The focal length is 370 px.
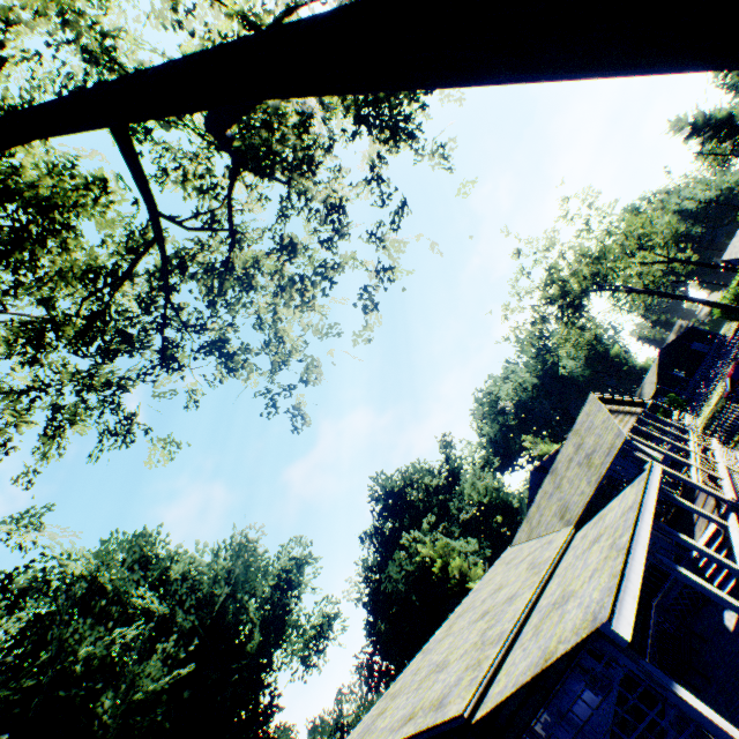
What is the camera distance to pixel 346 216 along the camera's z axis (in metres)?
6.36

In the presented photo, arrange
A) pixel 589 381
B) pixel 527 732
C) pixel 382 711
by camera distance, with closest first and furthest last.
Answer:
1. pixel 527 732
2. pixel 382 711
3. pixel 589 381

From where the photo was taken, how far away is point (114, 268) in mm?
9484

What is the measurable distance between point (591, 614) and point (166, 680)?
30645mm

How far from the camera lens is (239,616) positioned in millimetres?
32781

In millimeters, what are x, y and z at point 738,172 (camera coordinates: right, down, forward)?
(73136, -39029, 73250)

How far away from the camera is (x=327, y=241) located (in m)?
7.85

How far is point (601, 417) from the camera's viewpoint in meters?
16.8

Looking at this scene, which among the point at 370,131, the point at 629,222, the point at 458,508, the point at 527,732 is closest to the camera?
the point at 370,131

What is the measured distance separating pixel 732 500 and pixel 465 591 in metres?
30.1

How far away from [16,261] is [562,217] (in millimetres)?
42689

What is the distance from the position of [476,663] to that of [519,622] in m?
1.64

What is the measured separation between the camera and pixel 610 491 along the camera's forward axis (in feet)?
72.7

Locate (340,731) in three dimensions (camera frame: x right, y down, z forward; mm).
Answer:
(-4746, 58353, 59562)

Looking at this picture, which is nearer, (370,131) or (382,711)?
(370,131)

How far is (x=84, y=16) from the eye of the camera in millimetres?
7621

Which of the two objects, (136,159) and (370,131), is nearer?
(136,159)

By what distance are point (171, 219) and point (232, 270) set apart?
592cm

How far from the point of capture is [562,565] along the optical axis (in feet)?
39.8

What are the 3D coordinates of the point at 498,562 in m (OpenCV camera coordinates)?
(7.10, 10.67, 20.38)

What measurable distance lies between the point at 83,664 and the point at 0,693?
4191mm

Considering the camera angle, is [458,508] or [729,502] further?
[458,508]

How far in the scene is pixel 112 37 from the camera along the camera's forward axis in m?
7.66
